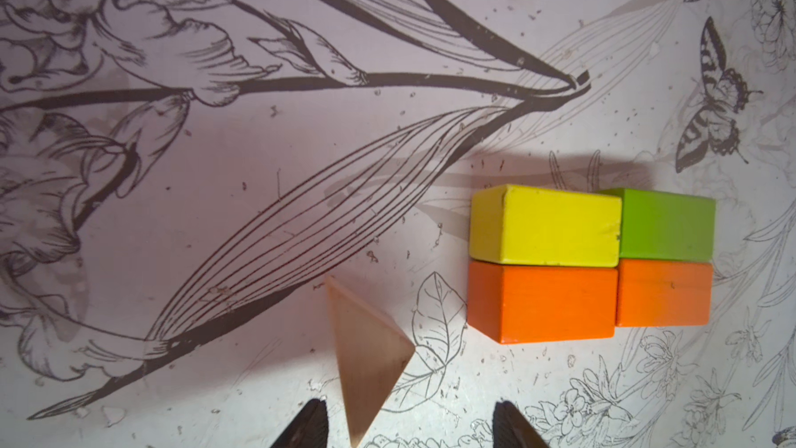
Input: Could the gripper sweep through the whole right half of the photo and hit the yellow brick near (531, 226)?
Output: yes
Input: Which side edge, right or left, would the green brick near (668, 223) leave the frame through if it took the shortest horizontal path out?
Output: right
Input: If I nudge the green brick near (668, 223) away from the yellow brick near (531, 226), which way does it travel in the photo, left or right?
Output: right
Input: If you spun the picture half a turn, which of the yellow brick near (531, 226) or the orange brick near (529, 304) would sit higher in the frame?
Output: the orange brick
